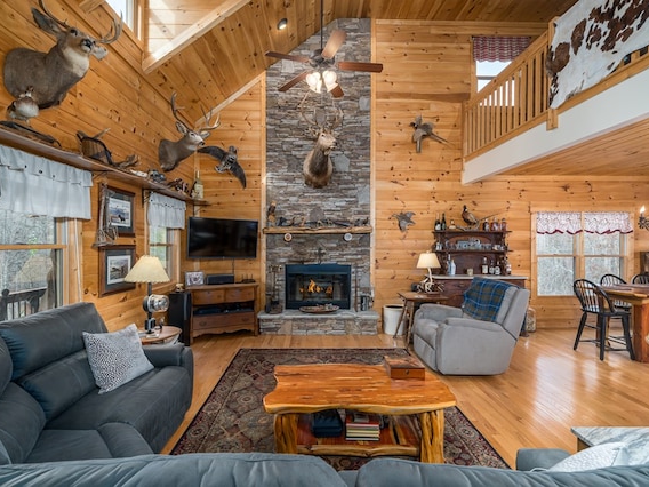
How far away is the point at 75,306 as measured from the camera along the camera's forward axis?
2516mm

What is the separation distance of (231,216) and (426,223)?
3.39 meters

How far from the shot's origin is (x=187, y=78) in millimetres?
4734

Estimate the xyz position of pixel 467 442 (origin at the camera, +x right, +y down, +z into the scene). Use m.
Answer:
(1.02, 1.42, 2.54)

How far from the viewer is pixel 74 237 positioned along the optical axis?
116 inches

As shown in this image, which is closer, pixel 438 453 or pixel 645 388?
pixel 438 453

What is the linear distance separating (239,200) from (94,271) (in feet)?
10.1

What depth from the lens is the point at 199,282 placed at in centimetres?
532

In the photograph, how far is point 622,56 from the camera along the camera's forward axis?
2985mm

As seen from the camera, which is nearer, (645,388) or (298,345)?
(645,388)

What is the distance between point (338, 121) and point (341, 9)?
1.85 meters

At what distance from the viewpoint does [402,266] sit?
6.16 m

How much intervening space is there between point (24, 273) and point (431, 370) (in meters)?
3.85

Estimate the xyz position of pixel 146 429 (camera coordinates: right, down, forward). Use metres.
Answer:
(-1.03, 1.07, 2.03)

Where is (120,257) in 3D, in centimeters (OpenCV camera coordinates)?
(-209, 15, 359)

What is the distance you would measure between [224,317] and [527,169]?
198 inches

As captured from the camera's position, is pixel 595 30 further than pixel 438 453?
Yes

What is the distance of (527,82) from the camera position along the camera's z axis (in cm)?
445

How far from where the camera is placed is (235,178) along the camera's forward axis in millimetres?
6038

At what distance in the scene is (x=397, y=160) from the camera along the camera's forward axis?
6.22 meters

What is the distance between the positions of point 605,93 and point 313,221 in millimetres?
4007

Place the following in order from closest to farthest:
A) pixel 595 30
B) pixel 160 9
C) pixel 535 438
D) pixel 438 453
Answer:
pixel 438 453
pixel 535 438
pixel 595 30
pixel 160 9

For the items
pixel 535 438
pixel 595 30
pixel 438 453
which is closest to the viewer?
pixel 438 453
